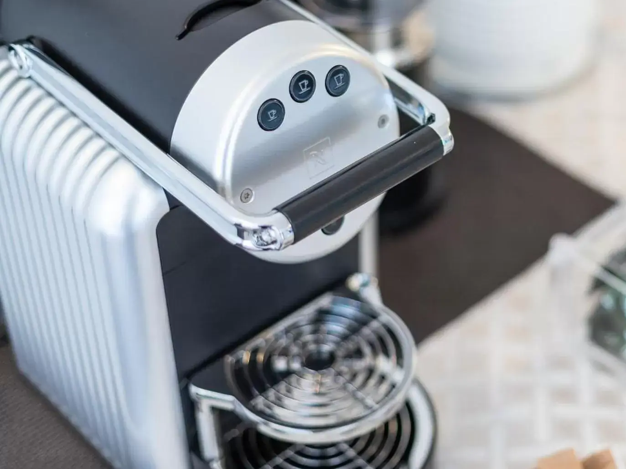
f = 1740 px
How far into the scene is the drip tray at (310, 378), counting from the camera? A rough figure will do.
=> 104 cm.
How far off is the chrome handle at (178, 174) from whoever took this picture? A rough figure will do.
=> 91 cm.
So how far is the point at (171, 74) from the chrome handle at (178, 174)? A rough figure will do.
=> 6 cm.
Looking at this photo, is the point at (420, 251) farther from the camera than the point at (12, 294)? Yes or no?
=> Yes.
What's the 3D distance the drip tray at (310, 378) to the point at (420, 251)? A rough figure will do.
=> 31 cm.
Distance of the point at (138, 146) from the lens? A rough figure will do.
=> 93 cm.
